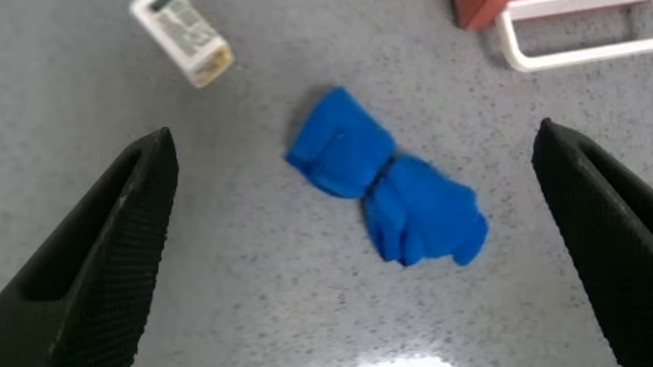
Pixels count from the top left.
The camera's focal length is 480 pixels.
How far is point <85, 340> from me, looking through this camera? No need to be exact. Answer: The depth is 3 inches.
For my depth test, please say which of point <389, 239> and point <109, 354> is the farther object. Answer: Point <389, 239> is farther.
Distance from point <407, 90> to point <85, 340>? No need to be exact. Answer: I'd say 15 inches.
Need depth of point <635, 217> from the camera. No need to be exact. Answer: Somewhere near 3 inches.
